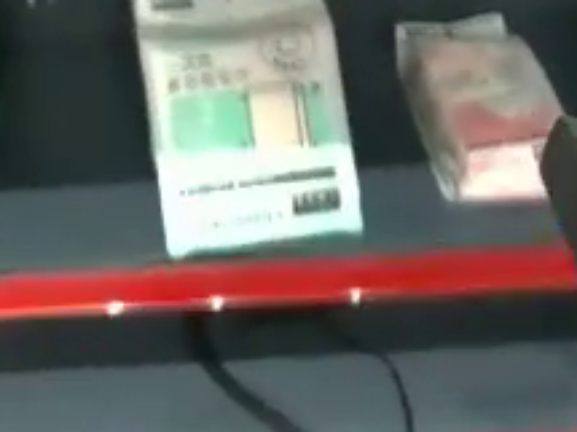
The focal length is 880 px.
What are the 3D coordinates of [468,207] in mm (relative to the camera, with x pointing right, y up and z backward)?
(158, 8, -823)

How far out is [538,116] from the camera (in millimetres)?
845

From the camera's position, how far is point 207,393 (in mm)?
1082

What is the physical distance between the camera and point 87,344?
1085 millimetres

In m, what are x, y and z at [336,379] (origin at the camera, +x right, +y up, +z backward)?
(0.058, -0.202, -1.122)

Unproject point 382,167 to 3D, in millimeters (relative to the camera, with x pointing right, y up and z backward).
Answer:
(86, 45, -843)

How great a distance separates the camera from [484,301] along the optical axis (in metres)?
1.207

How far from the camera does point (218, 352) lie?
110.5cm

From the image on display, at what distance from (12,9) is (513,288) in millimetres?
545

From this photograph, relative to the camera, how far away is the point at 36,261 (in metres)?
0.744

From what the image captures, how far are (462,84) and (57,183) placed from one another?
0.391 m

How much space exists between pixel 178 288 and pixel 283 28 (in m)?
0.246

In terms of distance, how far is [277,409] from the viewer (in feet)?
3.566

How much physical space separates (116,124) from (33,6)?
0.492ft

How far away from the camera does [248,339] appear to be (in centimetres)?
112.4

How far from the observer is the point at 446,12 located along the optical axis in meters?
0.947
